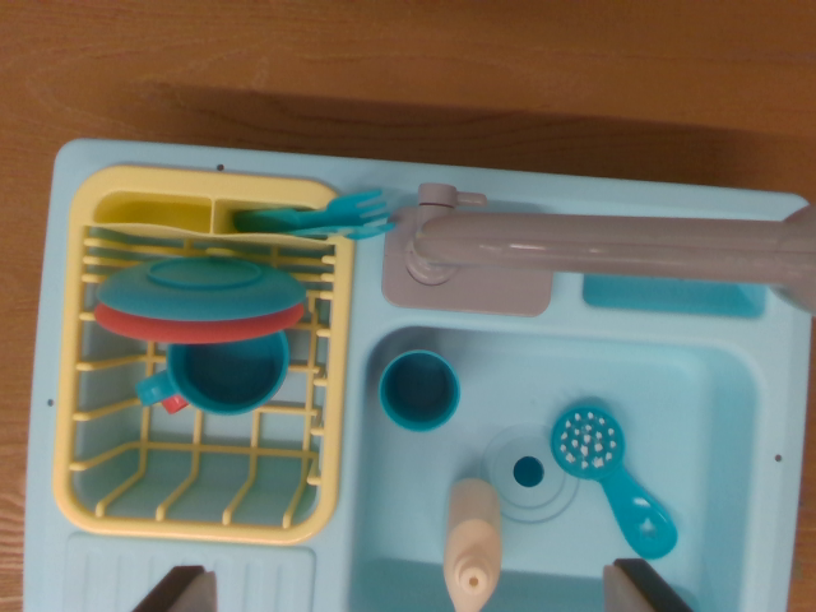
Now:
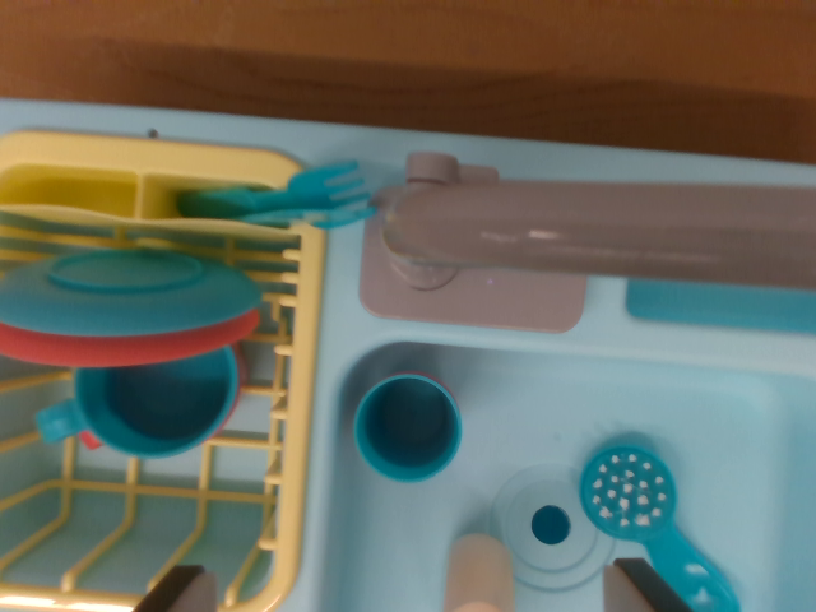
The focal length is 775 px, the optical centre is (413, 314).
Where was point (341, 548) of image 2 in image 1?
[365, 489]
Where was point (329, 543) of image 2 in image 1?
[359, 481]
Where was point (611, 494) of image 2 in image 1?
[574, 443]
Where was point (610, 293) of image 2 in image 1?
[570, 285]
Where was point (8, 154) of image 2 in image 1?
[109, 185]
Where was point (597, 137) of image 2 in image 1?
[562, 160]
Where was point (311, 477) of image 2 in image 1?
[345, 429]
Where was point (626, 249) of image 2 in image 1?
[566, 257]
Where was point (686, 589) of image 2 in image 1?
[634, 519]
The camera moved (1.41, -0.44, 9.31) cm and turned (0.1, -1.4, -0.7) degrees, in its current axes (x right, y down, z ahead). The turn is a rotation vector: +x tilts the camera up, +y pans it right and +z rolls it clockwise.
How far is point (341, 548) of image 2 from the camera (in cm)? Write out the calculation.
Same point in image 1: (365, 489)
Lens distortion: small
With the camera's turn undone = (365, 489) rotated by (-0.1, 1.4, 0.7) degrees = (382, 490)
Parallax in y = 490 - 548 = -58 px
Pixels from centre = 490 - 314 = 176 px
Depth = (focal length · move down - pixels from centre · move ahead) / parallax = (775 · (-0.44) - 176 · 9.31) / (-58) = (-341 - 1638.56) / (-58) = -1979.56 / (-58) = 34.1 cm
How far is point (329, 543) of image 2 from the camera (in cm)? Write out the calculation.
Same point in image 1: (359, 481)
Lens distortion: small
With the camera's turn undone = (359, 481) rotated by (-0.1, 1.4, 0.7) degrees = (376, 482)
Parallax in y = 482 - 543 = -61 px
Pixels from centre = 482 - 314 = 168 px
Depth = (focal length · move down - pixels from centre · move ahead) / parallax = (775 · (-0.44) - 168 · 9.31) / (-61) = (-341 - 1564.08) / (-61) = -1905.08 / (-61) = 31.2 cm
